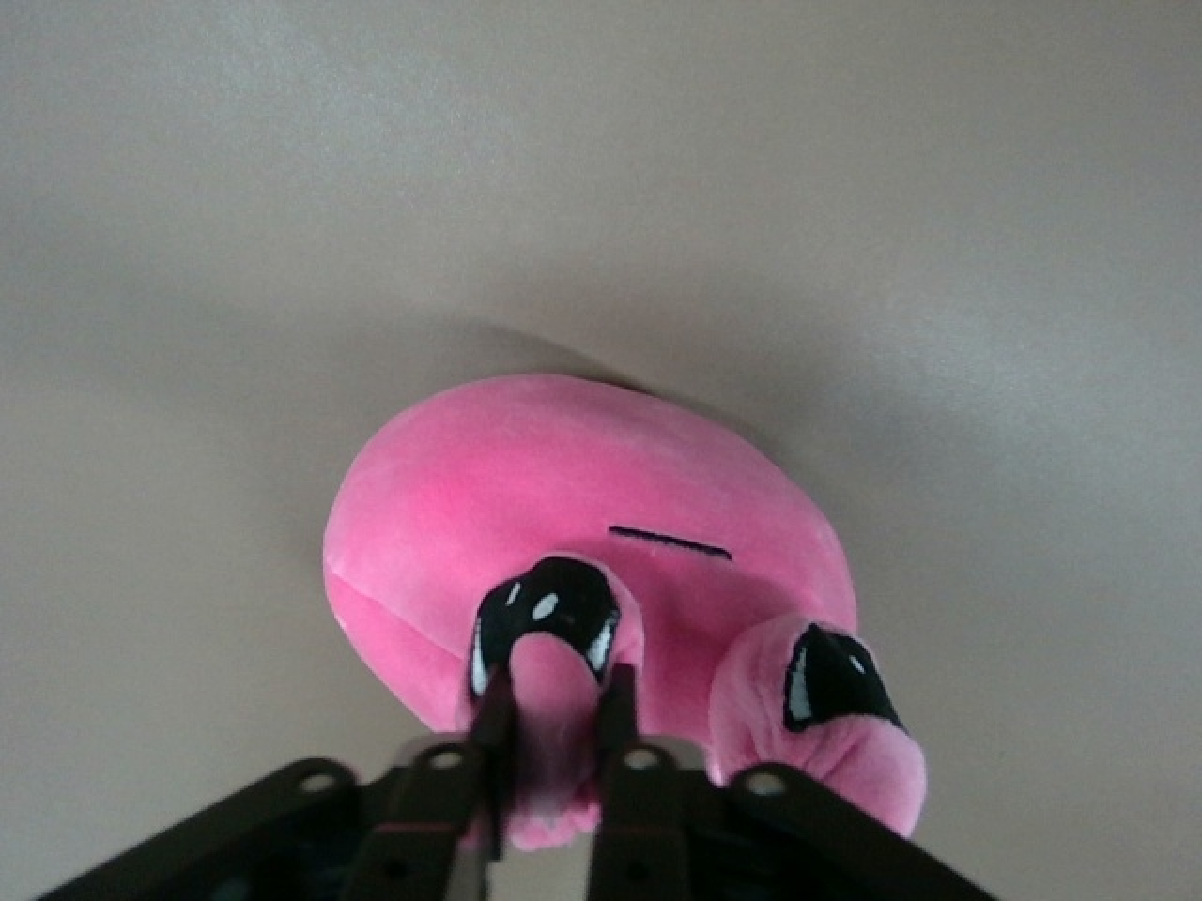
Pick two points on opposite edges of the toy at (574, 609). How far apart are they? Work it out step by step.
Physical span ≈ 15.6 cm
Endpoints: (339, 619), (853, 598)
Span in the image = √((853 - 339)² + (619 - 598)²) = 514 px
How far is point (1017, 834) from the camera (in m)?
0.39
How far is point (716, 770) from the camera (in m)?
0.18
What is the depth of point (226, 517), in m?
0.31
